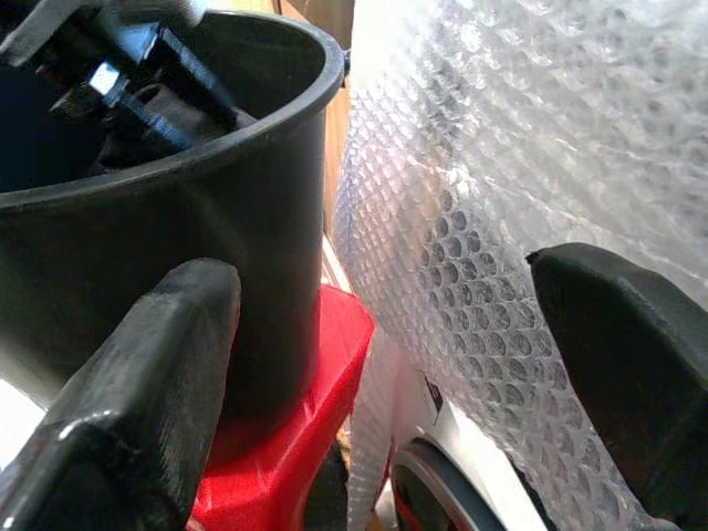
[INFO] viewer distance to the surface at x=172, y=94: 23.1 centimeters
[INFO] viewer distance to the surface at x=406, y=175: 18.5 centimeters
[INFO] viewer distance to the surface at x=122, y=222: 16.7 centimeters
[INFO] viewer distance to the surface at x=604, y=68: 9.4 centimeters
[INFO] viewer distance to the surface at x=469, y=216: 14.6 centimeters
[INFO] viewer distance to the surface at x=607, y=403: 7.8 centimeters
